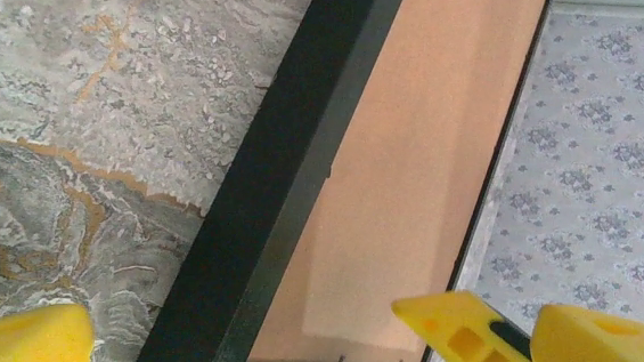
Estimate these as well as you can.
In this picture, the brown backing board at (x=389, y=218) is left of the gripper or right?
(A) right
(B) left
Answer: A
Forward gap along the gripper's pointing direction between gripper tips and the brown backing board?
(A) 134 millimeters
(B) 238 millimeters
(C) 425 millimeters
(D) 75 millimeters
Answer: A
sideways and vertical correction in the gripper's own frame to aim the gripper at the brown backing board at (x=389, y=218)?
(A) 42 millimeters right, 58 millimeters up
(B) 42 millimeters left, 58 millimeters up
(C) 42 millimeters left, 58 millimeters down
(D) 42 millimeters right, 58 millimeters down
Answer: D
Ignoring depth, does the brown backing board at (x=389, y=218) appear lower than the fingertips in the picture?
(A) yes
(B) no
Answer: B
